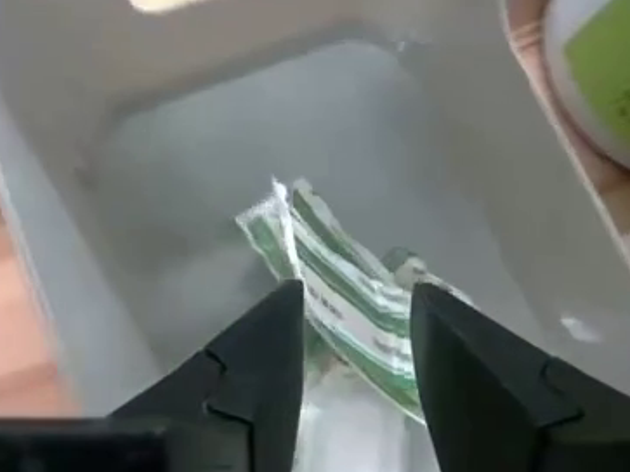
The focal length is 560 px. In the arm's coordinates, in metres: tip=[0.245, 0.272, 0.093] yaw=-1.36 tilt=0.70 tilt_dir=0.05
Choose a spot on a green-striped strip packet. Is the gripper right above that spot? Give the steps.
Green-striped strip packet: pixel (341, 294)
Spot straight below the gripper: (319, 351)
Offset right in the image ≈ 0.007 m
Offset up in the image ≈ 0.017 m
Image right, in the arm's axes = (cos(yaw), sin(yaw)) = (cos(-1.36), sin(-1.36)) = (0.209, -0.978)
Image up, in the arm's axes = (-sin(yaw), cos(yaw)) = (0.978, 0.209)
Move = offset right × image right + offset up × image up = 0.007 × (0.209, -0.978) + 0.017 × (0.978, 0.209) = (0.018, -0.003) m
New position = tip + move = (0.245, 0.272) + (0.018, -0.003) = (0.263, 0.269) m
Distance to move = √(0.018² + (-0.003)²) = 0.018 m
Lined up (within 0.02 m)? 0.018 < 0.02, so yes
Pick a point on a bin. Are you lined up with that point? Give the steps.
Bin: pixel (82, 92)
Spot straight below the gripper: (319, 351)
Offset right in the image ≈ -0.071 m
Offset up in the image ≈ 0.069 m
Image right, in the arm's axes = (cos(yaw), sin(yaw)) = (cos(-1.36), sin(-1.36)) = (0.209, -0.978)
Image up, in the arm's axes = (-sin(yaw), cos(yaw)) = (0.978, 0.209)
Move = offset right × image right + offset up × image up = -0.071 × (0.209, -0.978) + 0.069 × (0.978, 0.209) = (0.053, 0.084) m
New position = tip + move = (0.245, 0.272) + (0.053, 0.084) = (0.298, 0.356) m
Distance to move = √(0.053² + 0.084²) = 0.099 m
Lined up (within 0.02 m)? 0.099 ≥ 0.02, so no
